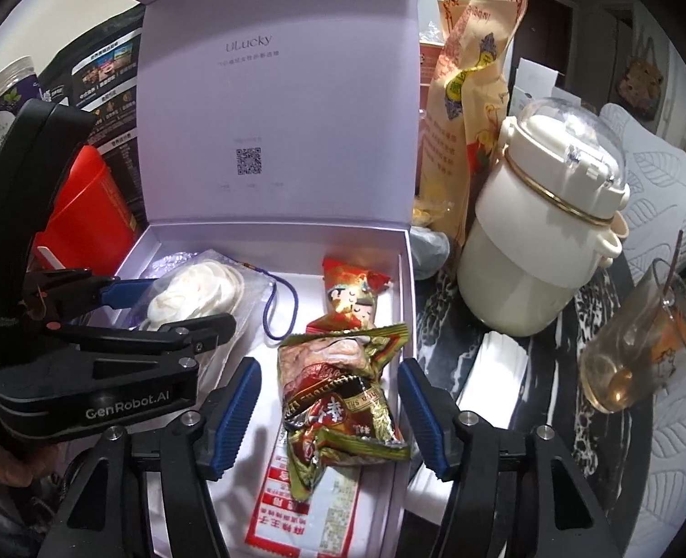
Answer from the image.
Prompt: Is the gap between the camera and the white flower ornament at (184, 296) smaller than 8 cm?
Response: no

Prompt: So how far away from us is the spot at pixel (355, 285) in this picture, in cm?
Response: 18.5 cm

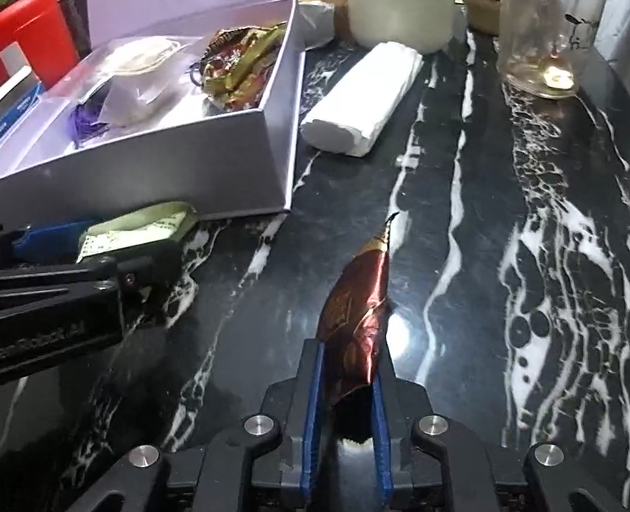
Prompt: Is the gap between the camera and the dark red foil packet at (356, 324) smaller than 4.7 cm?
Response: no

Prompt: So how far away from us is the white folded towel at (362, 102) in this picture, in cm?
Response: 20.9 cm

